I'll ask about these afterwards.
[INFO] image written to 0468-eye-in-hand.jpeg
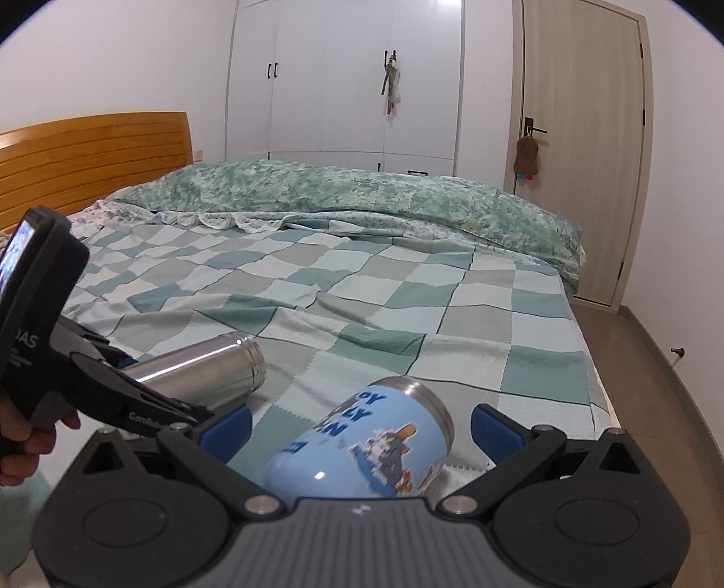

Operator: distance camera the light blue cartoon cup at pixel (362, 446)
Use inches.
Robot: 6.8
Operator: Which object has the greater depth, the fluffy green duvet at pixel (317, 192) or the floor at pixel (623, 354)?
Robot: floor
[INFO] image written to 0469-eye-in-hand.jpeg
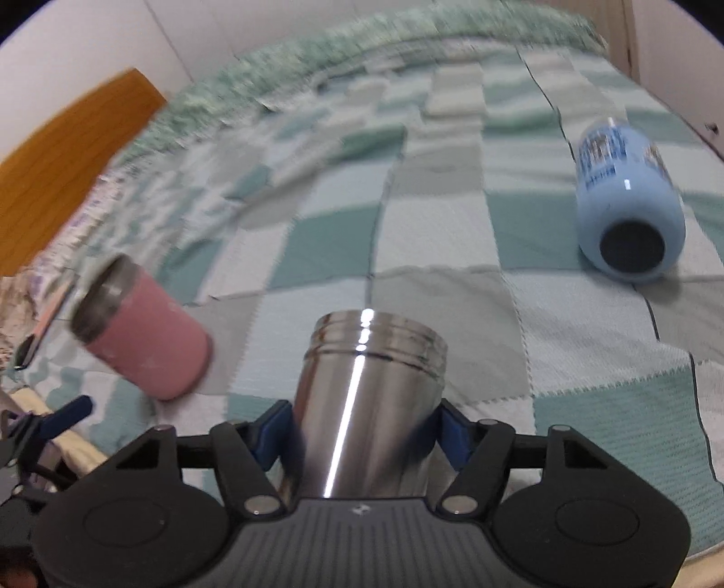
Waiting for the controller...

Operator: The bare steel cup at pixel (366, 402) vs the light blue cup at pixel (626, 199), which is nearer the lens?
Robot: bare steel cup
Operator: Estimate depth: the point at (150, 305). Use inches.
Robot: 8.5
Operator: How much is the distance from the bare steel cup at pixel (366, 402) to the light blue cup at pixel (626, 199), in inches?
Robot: 7.0
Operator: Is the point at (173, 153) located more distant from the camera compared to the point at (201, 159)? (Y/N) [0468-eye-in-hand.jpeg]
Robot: N.
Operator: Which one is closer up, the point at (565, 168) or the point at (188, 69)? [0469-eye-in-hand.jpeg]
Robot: point at (565, 168)
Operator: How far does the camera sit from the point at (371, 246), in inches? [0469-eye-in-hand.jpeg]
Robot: 10.9
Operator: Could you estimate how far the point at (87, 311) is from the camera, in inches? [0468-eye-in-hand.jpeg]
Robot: 16.0
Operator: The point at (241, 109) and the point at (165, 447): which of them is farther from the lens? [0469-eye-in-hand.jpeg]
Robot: point at (241, 109)
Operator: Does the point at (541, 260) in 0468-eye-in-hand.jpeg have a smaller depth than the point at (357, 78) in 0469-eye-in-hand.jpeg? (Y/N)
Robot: N.
